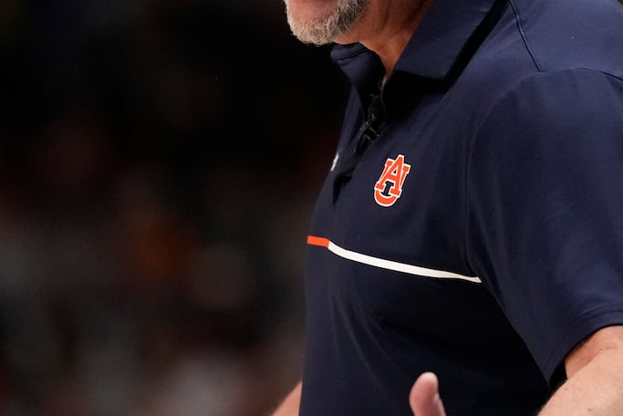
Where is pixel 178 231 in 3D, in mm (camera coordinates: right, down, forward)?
(-663, 116, 18990)

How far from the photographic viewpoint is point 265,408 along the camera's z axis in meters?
16.1

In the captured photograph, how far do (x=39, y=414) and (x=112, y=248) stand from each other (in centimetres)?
214

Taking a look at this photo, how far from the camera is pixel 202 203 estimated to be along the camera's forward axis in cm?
1931

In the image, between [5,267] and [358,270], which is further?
[5,267]

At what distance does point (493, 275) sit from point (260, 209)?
14.5m

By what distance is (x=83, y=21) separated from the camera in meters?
20.9

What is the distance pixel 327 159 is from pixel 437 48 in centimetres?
1436

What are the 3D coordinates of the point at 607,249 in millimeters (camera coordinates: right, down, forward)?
(329, 46, 4221)

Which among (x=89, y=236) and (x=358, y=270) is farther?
(x=89, y=236)

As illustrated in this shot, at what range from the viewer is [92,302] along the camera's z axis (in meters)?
18.6

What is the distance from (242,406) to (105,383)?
1412 mm

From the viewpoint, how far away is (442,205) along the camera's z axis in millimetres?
4631

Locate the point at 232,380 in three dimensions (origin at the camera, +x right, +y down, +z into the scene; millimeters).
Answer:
(-353, 768, 16942)

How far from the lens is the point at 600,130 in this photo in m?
4.34

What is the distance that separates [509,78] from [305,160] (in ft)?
49.0

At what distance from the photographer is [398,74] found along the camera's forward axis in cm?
499

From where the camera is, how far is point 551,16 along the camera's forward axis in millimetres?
4778

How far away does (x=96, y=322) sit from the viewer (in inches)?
726

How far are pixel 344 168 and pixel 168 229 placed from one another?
45.1 feet
